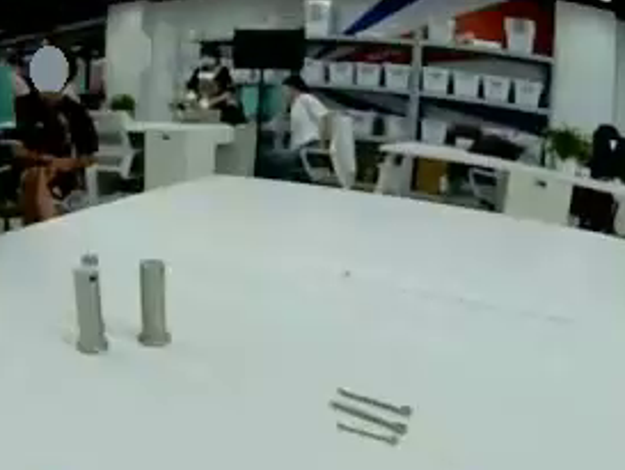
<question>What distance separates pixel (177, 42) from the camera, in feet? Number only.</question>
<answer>19.1</answer>
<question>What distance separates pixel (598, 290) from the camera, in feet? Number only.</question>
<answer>1.9</answer>
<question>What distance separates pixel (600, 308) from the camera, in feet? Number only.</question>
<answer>1.7</answer>
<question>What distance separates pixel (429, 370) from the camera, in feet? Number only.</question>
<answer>1.2</answer>
